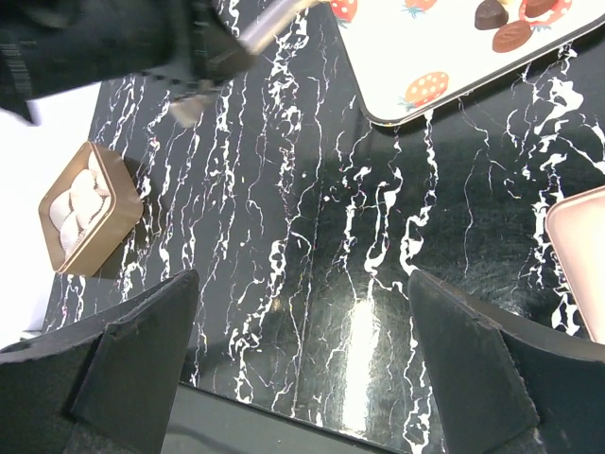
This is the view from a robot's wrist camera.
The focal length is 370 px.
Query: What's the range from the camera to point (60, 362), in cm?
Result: 6.7 cm
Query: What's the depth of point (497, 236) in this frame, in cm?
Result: 35.1 cm
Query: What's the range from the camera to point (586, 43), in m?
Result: 0.348 m
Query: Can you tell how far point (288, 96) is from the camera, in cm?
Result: 52.4 cm
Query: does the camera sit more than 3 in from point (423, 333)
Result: Yep
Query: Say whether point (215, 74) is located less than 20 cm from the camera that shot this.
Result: Nope
